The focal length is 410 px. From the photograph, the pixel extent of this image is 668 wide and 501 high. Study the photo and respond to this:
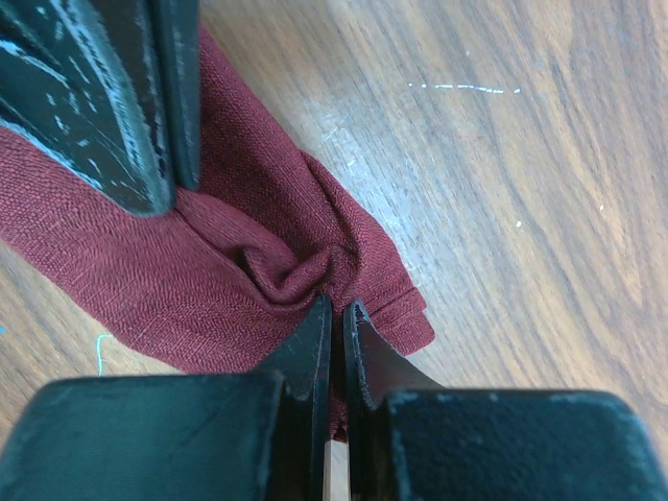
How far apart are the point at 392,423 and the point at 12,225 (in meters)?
0.136

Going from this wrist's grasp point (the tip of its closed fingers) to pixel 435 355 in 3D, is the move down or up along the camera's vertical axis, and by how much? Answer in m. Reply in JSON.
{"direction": "down", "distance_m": 0.025}

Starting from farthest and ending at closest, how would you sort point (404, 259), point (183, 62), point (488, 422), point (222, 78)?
point (404, 259), point (222, 78), point (183, 62), point (488, 422)

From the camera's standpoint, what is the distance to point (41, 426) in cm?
3.2

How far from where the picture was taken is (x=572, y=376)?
18.8 cm

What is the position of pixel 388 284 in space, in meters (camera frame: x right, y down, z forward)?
(0.017, 0.010, 0.152)

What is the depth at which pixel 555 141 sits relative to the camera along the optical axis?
16.5 cm

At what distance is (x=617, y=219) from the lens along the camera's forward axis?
6.89 inches

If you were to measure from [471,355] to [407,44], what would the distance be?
13.0 cm

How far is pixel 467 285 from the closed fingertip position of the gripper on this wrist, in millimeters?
59

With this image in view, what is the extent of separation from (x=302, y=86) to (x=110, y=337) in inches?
4.80

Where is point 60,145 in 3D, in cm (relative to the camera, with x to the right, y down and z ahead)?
(-5.5, -2.2, 7.9)

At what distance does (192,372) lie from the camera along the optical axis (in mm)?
138

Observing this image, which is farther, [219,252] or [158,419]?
[219,252]

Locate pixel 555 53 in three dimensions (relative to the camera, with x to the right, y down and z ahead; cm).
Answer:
(8.3, -7.9, 15.7)

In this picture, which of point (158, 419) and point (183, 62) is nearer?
point (158, 419)

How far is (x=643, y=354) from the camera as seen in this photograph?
0.626 feet

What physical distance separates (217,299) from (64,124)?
7.4 centimetres

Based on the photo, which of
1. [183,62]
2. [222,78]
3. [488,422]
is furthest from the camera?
[222,78]

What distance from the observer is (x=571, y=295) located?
18.0 cm

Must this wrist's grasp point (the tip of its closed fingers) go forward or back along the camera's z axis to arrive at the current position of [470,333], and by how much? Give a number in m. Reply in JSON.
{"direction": "forward", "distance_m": 0.029}

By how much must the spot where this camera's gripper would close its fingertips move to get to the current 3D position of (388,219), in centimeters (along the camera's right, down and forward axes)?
(2.0, -3.3, 1.4)

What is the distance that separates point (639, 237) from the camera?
0.178m

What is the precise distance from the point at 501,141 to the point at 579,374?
11.4 cm

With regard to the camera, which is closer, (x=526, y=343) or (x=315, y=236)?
(x=315, y=236)

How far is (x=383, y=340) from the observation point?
0.335ft

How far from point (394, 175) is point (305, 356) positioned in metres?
0.092
